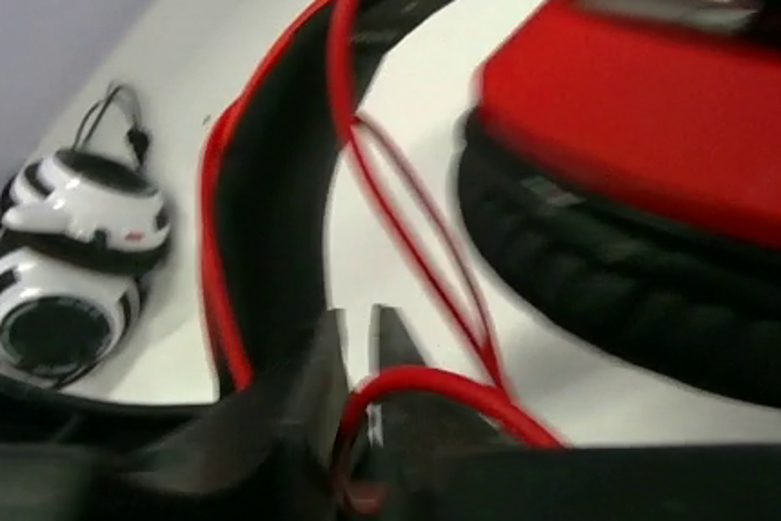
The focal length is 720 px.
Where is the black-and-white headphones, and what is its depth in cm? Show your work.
Location: (71, 256)
Edge pixels: (0, 198), (155, 269)
Size in pixels = √((155 − 0)² + (269 − 198)²) = 170 px
Real size ≈ 10.0 cm
Distance from the camera = focal length × real size ÷ size in pixels = 720 × 10.0 ÷ 170 = 42.4 cm
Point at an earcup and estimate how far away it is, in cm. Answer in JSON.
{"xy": [745, 322], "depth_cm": 7.4}
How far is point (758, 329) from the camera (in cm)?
7.3
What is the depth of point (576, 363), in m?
0.258
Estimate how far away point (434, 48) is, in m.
0.350
